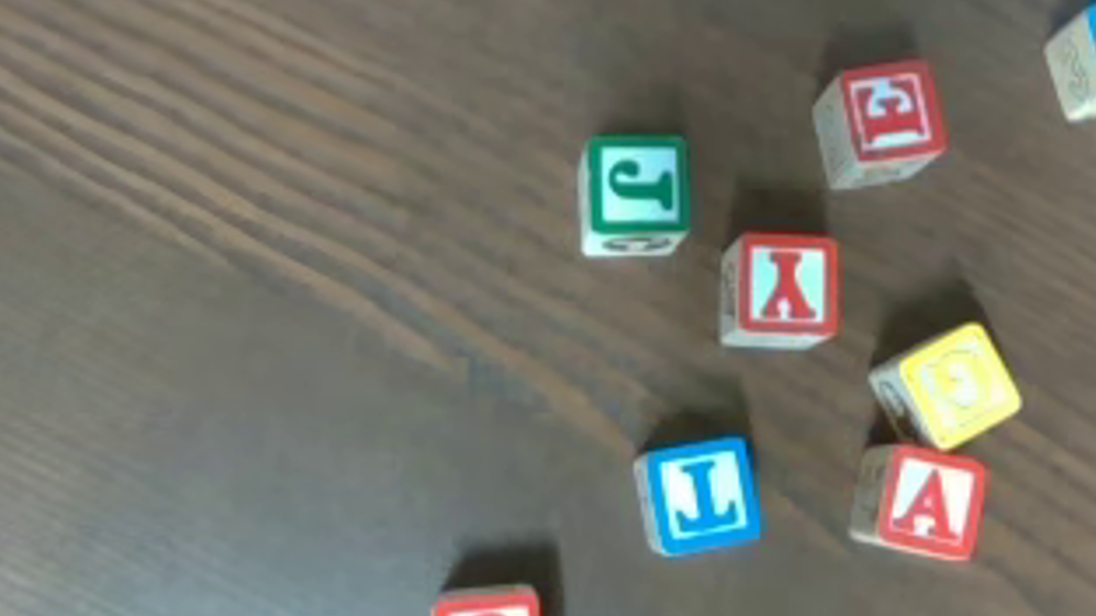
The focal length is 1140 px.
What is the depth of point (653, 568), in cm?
35.9
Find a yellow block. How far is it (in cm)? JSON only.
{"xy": [964, 400], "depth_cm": 34.4}
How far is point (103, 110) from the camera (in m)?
0.354
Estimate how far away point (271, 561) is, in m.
0.345
